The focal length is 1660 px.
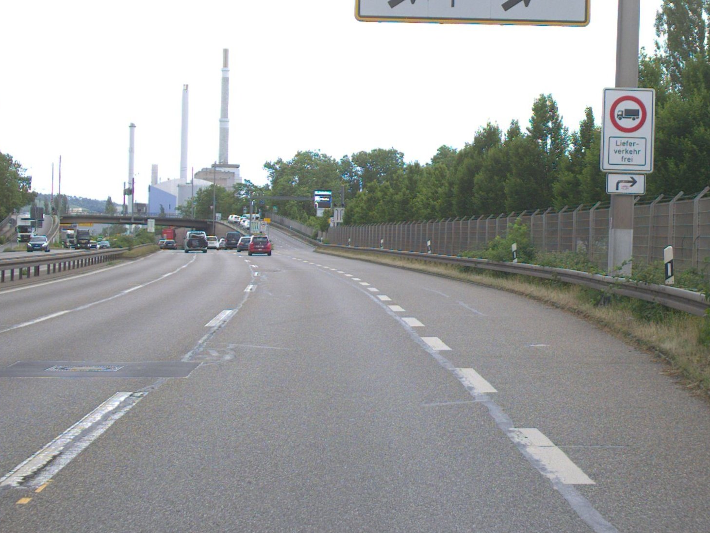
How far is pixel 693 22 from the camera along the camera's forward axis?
79200 millimetres

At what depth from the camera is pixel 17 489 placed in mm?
10028

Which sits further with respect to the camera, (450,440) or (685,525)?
(450,440)

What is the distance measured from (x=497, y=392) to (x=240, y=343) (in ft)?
25.8

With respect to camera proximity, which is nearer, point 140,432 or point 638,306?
point 140,432

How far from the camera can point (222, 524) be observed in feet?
28.9

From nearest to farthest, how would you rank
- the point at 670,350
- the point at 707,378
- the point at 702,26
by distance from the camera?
the point at 707,378 < the point at 670,350 < the point at 702,26

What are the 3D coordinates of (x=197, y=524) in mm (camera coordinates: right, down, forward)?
(-834, 1357, 8847)

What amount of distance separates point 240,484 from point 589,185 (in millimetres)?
47873

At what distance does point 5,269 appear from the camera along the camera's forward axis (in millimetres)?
49634

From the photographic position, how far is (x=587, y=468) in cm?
1087

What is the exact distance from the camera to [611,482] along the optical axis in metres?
10.3

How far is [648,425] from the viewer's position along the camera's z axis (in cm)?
1328

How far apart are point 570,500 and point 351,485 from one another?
4.53 ft

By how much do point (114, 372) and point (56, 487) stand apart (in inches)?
326

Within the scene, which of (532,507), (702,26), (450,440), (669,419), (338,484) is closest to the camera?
(532,507)

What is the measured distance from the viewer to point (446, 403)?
15.0m

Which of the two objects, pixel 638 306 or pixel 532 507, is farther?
pixel 638 306

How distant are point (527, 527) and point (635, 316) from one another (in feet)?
65.6

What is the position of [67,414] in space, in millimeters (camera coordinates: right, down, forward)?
(-2446, 1246, 14213)

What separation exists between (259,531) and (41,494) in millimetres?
1818

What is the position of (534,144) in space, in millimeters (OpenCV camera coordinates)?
(7095, -4798, 65586)

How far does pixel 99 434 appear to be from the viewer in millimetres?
12756
